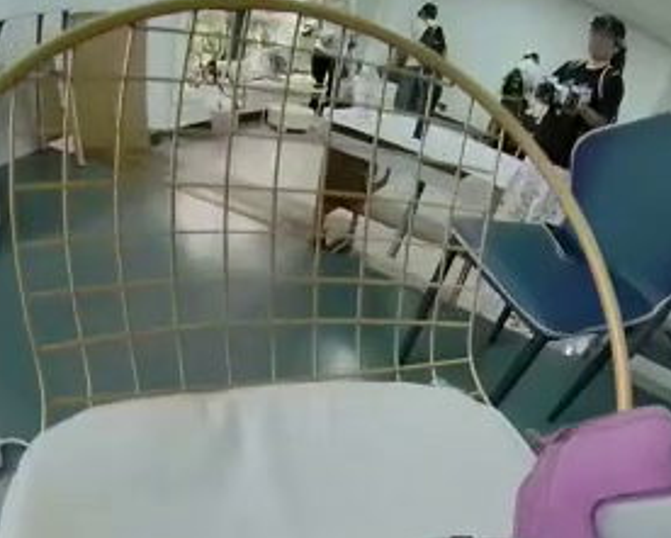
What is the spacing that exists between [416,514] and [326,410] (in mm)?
119

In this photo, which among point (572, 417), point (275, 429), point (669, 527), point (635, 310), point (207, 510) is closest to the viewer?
point (669, 527)

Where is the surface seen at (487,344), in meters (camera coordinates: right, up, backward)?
(0.469, -0.228, -1.067)

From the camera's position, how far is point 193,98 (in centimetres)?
309.8

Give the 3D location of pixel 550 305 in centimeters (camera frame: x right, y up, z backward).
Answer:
(35.7, -5.0, -54.7)

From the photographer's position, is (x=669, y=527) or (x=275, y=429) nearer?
(x=669, y=527)

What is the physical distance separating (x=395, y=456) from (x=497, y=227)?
2.048 feet

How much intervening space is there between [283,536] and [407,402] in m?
0.153

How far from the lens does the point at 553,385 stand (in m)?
0.973

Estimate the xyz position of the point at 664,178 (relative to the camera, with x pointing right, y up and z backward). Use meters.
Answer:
(0.674, 0.243, -0.595)

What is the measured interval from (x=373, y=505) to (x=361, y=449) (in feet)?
0.160

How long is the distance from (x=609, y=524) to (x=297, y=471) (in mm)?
222

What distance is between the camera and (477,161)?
43.24 inches

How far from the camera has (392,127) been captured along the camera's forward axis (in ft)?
3.869

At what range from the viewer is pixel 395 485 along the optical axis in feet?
0.816

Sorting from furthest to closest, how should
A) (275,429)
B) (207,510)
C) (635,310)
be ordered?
(635,310), (275,429), (207,510)

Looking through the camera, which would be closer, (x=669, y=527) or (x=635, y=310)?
(x=669, y=527)

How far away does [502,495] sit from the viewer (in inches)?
8.98

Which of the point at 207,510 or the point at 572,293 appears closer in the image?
the point at 207,510

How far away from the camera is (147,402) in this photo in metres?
0.292

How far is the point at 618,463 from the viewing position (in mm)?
122

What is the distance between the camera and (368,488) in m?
0.249

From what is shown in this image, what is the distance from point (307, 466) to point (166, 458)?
106 mm
